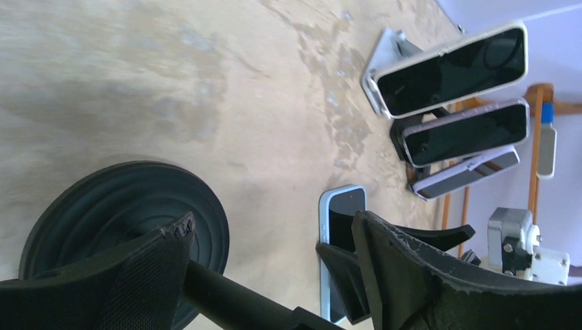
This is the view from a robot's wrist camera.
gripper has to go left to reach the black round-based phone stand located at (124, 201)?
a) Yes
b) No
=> a
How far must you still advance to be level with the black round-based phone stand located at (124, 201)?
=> 14 mm.
